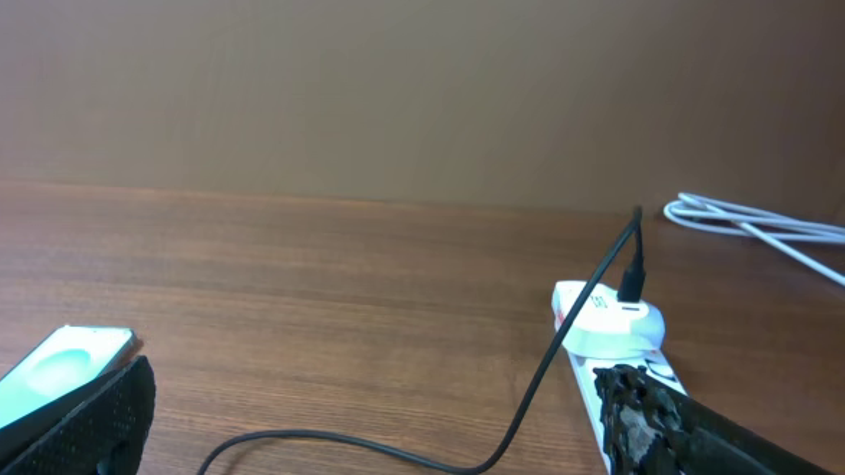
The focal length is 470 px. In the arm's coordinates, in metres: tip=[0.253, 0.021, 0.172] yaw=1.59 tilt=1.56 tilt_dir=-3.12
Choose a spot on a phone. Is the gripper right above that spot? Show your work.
Phone: at (82, 351)
Spot straight below the gripper: below the image
Offset right in the image ≈ -0.225 m
Offset up in the image ≈ 0.201 m
Image right, in the arm's axes = (cos(yaw), sin(yaw)) = (cos(1.59), sin(1.59)) = (-0.019, 1.000)
Image up, in the arm's axes = (-sin(yaw), cos(yaw)) = (-1.000, -0.019)
Move = offset right × image right + offset up × image up = -0.225 × (-0.019, 1.000) + 0.201 × (-1.000, -0.019) = (-0.197, -0.229) m
Goal = tip + move = (0.253, 0.021) + (-0.197, -0.229) = (0.056, -0.208) m
Distance to move = √((-0.197)² + (-0.229)²) = 0.302 m
Lined up (within 0.02 m)? 0.302 ≥ 0.02, so no
